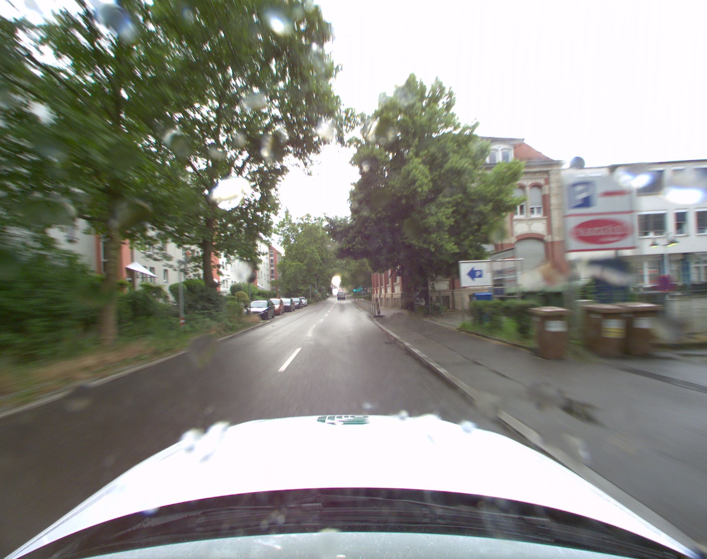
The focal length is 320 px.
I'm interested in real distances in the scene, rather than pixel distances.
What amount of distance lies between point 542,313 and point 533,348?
92 centimetres

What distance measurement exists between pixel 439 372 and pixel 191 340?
8.14 meters

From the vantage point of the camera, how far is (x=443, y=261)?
57.9ft

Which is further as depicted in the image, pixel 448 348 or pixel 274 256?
pixel 274 256

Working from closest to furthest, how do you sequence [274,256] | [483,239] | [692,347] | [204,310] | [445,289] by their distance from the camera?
[692,347] < [204,310] < [483,239] < [445,289] < [274,256]

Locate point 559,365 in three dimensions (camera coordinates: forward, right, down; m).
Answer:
(6.19, 3.94, 1.64)

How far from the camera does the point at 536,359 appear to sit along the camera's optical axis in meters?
6.70

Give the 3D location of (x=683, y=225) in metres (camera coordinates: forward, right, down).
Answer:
(25.05, 24.59, -3.93)

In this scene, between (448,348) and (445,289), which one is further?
(445,289)

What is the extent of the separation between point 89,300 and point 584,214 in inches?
459

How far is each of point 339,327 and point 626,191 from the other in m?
11.3

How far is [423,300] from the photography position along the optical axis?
62.6 feet

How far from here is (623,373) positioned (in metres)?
5.42

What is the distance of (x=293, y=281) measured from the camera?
5866cm

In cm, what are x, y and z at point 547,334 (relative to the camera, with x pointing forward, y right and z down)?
(675, 405, 114)

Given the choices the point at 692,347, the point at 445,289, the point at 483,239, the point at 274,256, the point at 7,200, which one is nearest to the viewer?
the point at 7,200

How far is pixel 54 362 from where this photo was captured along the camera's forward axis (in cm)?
632

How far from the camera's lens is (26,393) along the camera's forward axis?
15.4 ft

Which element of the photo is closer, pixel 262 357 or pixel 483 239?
pixel 262 357

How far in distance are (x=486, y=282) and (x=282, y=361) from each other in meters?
8.71

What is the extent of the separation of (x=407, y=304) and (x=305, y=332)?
9.90 m

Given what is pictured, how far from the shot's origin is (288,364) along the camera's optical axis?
23.7 ft

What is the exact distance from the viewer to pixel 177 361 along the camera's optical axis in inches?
311
